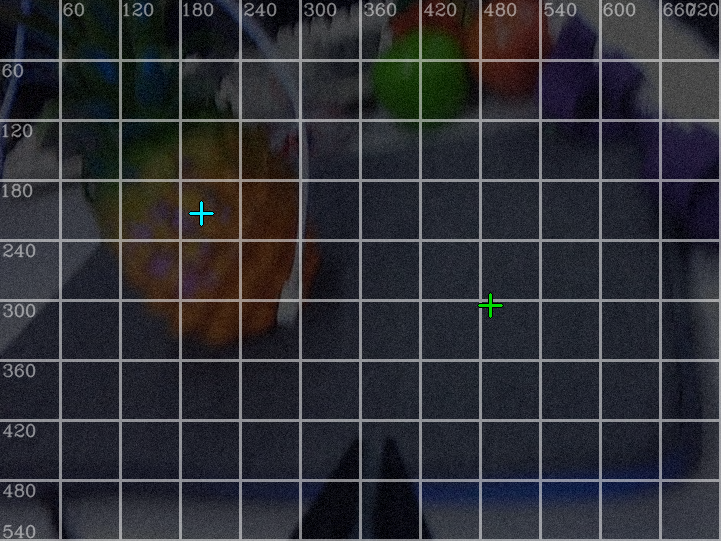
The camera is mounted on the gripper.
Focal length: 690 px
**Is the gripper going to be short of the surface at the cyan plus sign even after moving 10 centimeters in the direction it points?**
yes

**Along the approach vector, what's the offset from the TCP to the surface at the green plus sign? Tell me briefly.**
19.6 centimeters more.

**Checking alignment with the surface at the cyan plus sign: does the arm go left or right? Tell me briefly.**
Left for the surface at the cyan plus sign.

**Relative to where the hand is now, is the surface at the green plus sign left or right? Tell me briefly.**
From what I can see, right.

